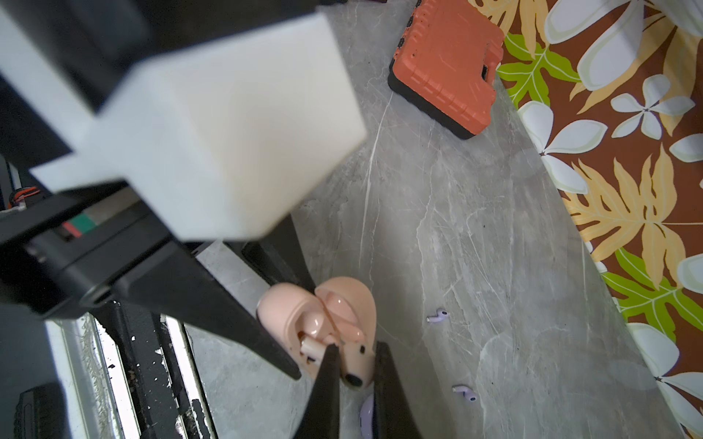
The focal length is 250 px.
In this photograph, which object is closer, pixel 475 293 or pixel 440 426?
pixel 440 426

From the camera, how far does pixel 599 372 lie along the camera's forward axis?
444 mm

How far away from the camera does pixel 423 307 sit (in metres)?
0.349

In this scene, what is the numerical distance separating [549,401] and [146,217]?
0.555 m

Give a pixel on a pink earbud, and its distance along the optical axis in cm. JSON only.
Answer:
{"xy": [357, 365], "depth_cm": 8.9}

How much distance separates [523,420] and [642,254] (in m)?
0.409

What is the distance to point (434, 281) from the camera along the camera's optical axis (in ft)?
1.201

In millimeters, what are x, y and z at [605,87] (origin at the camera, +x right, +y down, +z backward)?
(485, -232, -467)

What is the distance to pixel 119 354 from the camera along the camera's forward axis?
0.223 metres

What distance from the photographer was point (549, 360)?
16.03 inches

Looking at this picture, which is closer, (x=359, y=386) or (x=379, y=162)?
(x=359, y=386)

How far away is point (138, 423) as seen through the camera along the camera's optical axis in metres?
0.217

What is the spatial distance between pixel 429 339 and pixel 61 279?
1.178 feet

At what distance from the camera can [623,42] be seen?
0.432 m

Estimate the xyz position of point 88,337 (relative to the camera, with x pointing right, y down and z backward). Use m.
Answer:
(-0.231, 0.098, -0.218)

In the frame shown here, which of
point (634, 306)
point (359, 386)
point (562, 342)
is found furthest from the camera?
point (634, 306)

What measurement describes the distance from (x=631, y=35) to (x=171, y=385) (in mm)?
809

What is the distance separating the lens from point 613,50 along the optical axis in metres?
0.443
